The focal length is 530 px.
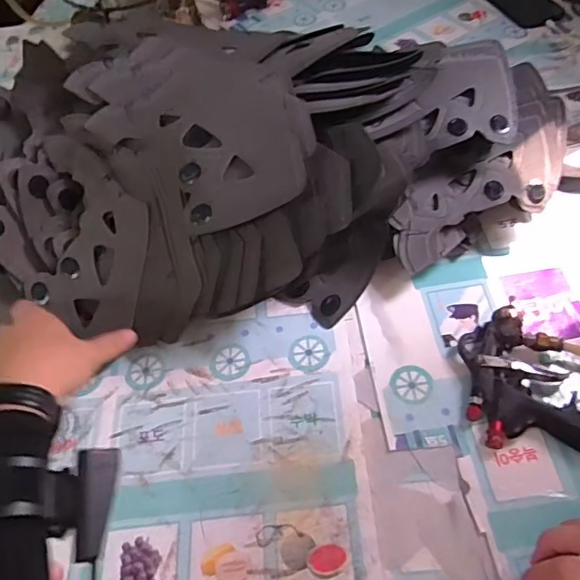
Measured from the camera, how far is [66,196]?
22.53 inches

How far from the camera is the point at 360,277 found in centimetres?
54.5

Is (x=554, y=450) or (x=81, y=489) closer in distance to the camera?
(x=81, y=489)

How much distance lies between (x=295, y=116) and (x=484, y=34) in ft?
1.73

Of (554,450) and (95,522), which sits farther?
(554,450)

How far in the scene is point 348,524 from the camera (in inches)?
17.31

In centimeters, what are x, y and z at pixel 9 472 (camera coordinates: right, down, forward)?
(-17.1, 11.1, 33.4)

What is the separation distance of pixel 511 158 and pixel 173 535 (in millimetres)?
506

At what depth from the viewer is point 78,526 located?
13.78 inches

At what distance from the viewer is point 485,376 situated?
1.577 feet

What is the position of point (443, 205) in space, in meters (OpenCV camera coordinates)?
(0.166, -0.092, 0.561)

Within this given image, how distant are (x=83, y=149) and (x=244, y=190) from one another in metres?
0.19

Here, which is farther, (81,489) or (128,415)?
(128,415)

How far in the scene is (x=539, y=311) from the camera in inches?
21.29

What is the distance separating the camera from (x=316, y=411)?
0.50 metres

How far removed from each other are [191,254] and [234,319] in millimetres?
86

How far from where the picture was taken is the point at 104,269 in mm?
555

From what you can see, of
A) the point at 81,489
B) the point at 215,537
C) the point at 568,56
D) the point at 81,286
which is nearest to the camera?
the point at 81,489

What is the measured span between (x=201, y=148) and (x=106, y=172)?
108mm

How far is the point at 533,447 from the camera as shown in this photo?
45.8cm

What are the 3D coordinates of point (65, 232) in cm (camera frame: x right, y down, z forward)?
(-23.6, -6.1, 57.0)

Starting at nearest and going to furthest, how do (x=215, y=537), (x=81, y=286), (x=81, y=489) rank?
(x=81, y=489) < (x=215, y=537) < (x=81, y=286)

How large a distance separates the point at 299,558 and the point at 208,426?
0.14m
